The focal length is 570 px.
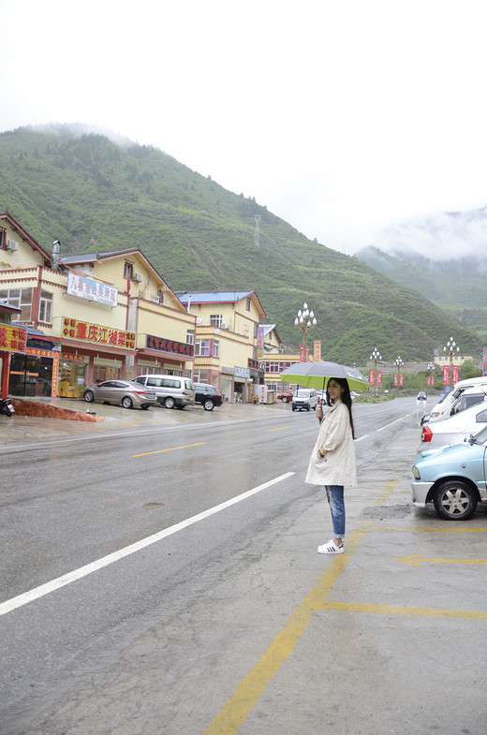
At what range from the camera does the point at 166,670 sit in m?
3.20

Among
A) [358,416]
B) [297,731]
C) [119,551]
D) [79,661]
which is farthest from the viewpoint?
[358,416]

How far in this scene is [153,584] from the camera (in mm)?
4602

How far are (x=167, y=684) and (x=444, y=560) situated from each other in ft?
10.9

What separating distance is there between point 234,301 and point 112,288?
2175 cm

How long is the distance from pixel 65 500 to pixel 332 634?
5.06 meters

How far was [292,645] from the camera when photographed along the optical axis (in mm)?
3516

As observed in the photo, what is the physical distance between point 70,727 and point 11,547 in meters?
3.15

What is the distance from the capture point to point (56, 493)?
8.20 meters

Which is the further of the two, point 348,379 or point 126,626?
point 348,379

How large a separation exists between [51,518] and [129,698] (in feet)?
13.6

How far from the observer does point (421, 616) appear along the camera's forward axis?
3980mm

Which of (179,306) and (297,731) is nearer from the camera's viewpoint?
(297,731)

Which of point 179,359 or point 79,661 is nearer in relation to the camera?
point 79,661

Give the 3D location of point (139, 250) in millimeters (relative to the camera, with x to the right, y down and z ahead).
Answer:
(-7803, -8747, 42500)

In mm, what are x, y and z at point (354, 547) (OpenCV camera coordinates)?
(1158, 1876, 5934)

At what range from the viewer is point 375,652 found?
342 cm

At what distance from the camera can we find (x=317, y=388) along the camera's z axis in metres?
7.42

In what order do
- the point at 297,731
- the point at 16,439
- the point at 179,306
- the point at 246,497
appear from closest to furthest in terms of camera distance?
the point at 297,731
the point at 246,497
the point at 16,439
the point at 179,306

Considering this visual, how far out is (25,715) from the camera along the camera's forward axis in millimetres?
2766

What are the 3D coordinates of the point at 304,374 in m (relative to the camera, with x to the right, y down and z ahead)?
(0.70, 0.09, 6.46)

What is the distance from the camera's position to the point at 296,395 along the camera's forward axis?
45938mm

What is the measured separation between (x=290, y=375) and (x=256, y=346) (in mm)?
54059
